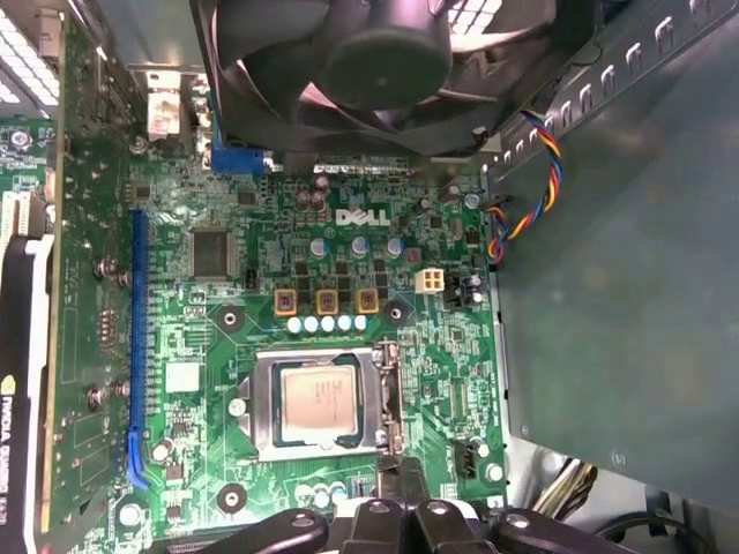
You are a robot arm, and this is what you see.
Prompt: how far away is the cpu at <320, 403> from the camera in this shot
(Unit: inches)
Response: The depth is 7.8 in.

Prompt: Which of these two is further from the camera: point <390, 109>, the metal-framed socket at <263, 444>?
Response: The metal-framed socket at <263, 444>.

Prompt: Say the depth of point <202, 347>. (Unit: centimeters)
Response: Point <202, 347> sits about 19.7 cm away.

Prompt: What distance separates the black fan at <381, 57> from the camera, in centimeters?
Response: Roughly 11.5 cm from the viewpoint.

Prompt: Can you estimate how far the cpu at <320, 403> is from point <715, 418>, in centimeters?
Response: I'd say 13.9 cm.

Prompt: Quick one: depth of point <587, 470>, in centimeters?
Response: The camera is 21.0 cm from point <587, 470>.

